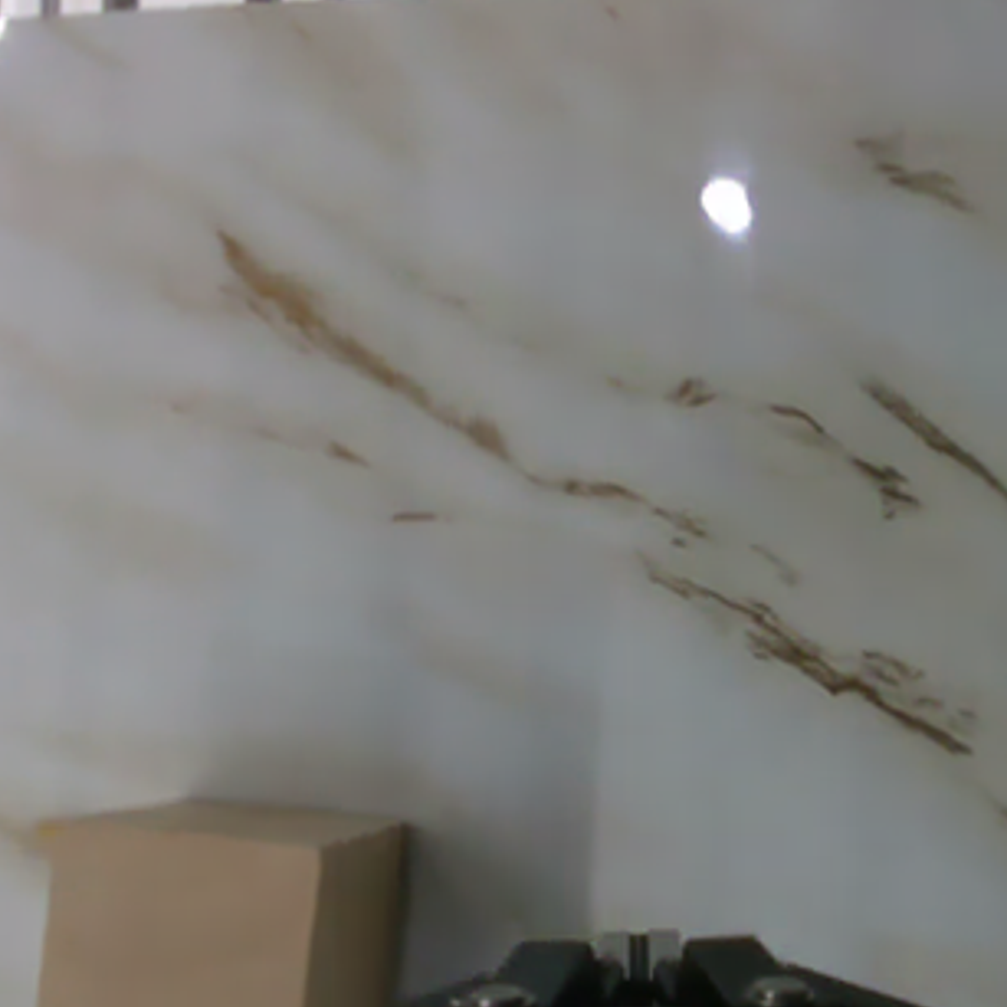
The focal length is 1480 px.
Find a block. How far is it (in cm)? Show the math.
Position in the image: (214, 949)
Edge pixels: (45, 955), (399, 970)
Apparent span = √((399 − 45)² + (970 − 955)²) = 354 px
True span ≈ 7.7 cm
Depth = focal length × true span / apparent span = 1480 × 7.7 / 354 = 32.2 cm
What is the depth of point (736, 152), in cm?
35.7
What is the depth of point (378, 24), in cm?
37.2
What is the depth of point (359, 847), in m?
0.316
